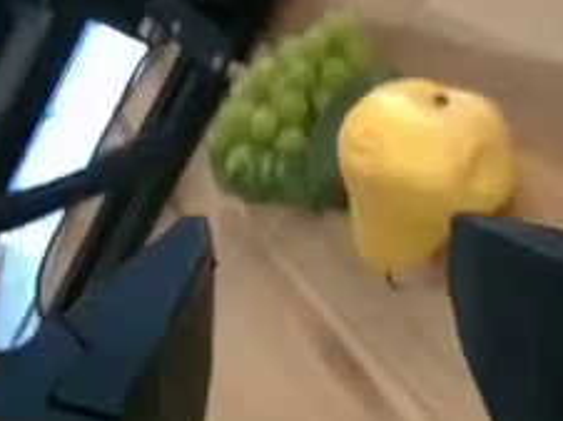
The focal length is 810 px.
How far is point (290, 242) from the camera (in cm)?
48.9
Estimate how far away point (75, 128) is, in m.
0.886
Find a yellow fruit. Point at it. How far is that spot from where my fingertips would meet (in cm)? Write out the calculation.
Where the fingertips would meet: at (338, 246), depth ≈ 10.9 cm
Yellow fruit: at (424, 133), depth ≈ 35.6 cm
Ahead = object depth − fingertip depth = 35.6 − 10.9 = 24.7 cm
Right of the fingertips ≈ 6.2 cm
Down from the fingertips ≈ -0.8 cm
Distance = √(ahead² + right² + down²) = √(24.7² + 6.2² + (-0.8)²) = 25.5 cm
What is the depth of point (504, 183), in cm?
35.7
